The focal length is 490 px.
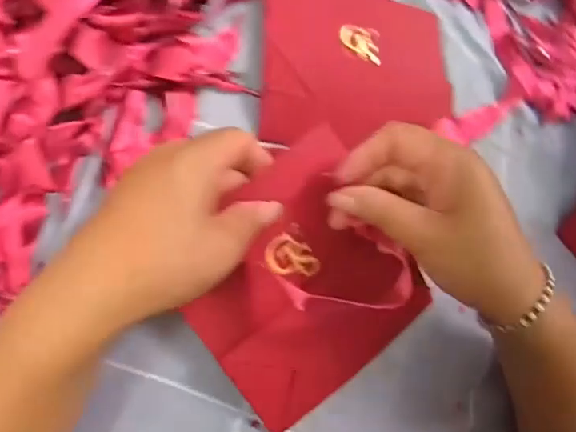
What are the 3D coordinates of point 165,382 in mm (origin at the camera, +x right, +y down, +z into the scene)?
(-73, 101, 281)

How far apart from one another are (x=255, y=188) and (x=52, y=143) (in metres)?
0.124

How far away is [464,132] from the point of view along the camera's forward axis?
1.183 feet

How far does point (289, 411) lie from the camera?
0.939 feet

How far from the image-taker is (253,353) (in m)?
0.271

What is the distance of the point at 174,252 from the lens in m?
0.205

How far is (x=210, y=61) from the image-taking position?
333 mm

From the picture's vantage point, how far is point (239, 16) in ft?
1.149

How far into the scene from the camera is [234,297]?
0.898 ft

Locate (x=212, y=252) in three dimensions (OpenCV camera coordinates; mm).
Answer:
(-33, 16, 214)

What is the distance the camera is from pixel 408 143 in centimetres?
25.2

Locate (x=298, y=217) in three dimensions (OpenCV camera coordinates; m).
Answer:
(0.006, 0.001, 0.291)

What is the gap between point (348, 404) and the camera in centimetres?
29.9
